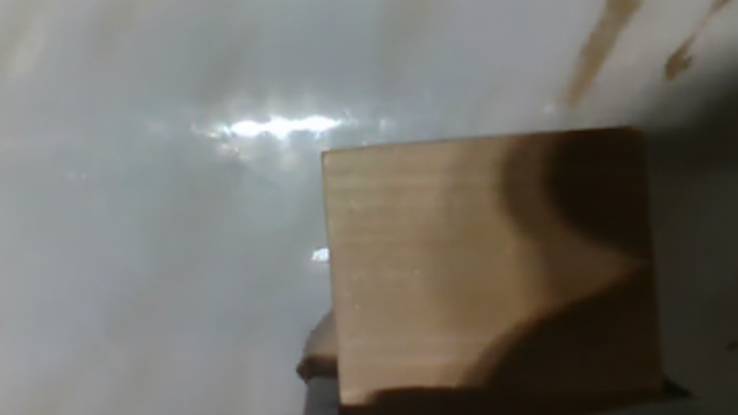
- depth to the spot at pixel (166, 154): 29.9 cm
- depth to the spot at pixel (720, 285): 29.5 cm
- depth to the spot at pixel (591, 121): 29.4 cm
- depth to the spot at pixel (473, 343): 19.5 cm
